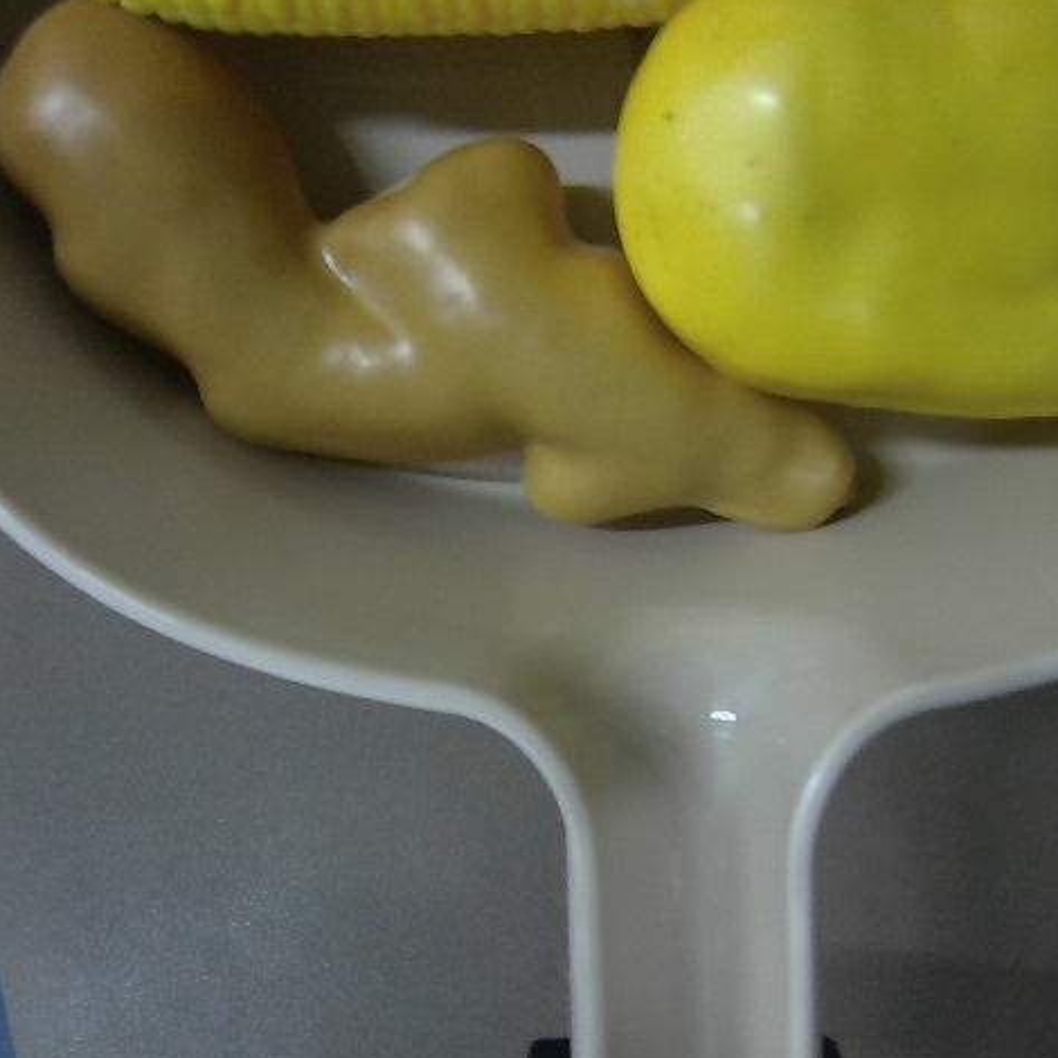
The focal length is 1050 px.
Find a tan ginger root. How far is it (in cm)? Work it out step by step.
Pixel: (426, 327)
Endpoints: (1, 164), (845, 443)
Span in the image = sqrt((845 - 1)^2 + (443 - 164)^2) = 889 px
Real span ≈ 12.6 cm
Depth = focal length * real span / span in the image = 1050 * 12.6 / 889 = 14.9 cm
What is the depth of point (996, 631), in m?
0.134
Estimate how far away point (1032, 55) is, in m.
0.117
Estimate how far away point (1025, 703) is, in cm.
19.1
